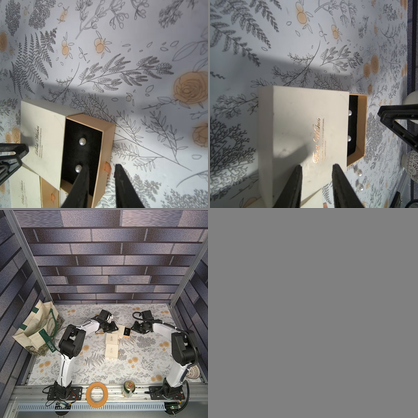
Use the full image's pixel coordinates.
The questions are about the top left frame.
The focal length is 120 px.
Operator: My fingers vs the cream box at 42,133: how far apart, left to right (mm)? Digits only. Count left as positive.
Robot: 75
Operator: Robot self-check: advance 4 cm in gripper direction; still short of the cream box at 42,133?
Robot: yes
